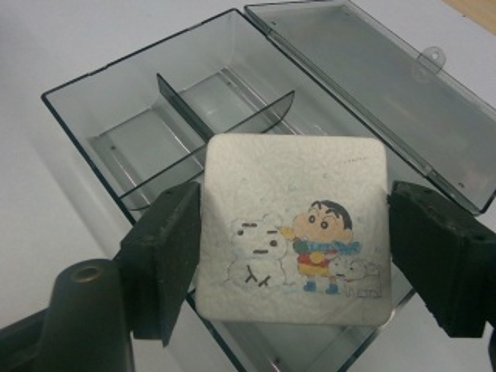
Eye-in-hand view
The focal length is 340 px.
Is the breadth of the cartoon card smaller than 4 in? Yes
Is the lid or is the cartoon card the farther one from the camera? The lid
